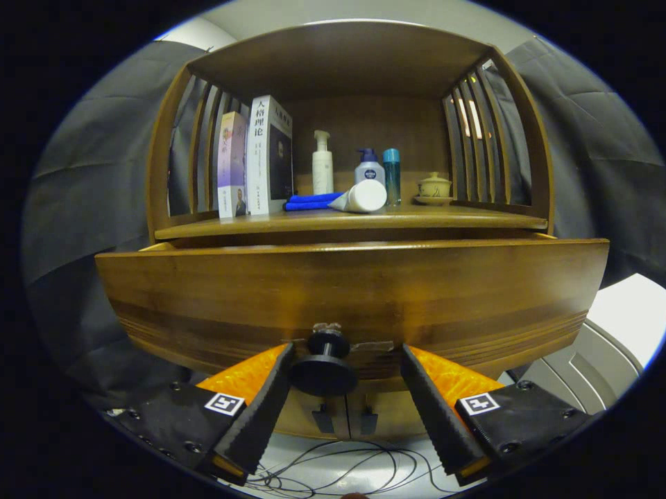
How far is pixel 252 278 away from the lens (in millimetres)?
141

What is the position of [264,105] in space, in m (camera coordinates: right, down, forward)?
(-0.133, -0.304, 0.324)

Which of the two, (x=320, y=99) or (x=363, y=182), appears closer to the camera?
(x=363, y=182)

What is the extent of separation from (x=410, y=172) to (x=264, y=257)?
0.508m

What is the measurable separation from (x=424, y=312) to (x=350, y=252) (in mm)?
67

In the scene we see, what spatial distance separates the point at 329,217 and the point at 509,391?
0.217m

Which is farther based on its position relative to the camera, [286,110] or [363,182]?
[286,110]

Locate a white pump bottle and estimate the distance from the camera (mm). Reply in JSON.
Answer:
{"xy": [322, 164], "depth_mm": 443}

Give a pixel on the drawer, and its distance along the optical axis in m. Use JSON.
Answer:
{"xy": [348, 290], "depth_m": 0.136}

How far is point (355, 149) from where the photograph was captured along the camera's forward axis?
0.525m

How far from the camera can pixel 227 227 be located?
245 millimetres

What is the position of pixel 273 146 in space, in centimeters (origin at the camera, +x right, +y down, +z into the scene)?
(-11.5, -22.2, 37.8)

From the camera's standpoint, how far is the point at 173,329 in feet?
0.546

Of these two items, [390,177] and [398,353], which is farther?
[390,177]

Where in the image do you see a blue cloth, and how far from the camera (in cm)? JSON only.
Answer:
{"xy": [312, 199], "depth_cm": 40.4}

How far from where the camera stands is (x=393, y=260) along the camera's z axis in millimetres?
129

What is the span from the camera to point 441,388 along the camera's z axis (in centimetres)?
7.9

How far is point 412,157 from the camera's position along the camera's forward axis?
51.4cm

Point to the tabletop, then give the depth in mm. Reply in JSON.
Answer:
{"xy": [348, 220], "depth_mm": 223}

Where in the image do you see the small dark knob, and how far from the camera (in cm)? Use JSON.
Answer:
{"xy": [323, 364], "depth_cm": 11.0}

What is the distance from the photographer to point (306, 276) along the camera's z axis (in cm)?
13.7

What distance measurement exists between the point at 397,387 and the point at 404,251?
13.0 centimetres

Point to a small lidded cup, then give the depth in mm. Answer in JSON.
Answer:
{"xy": [434, 187], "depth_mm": 424}
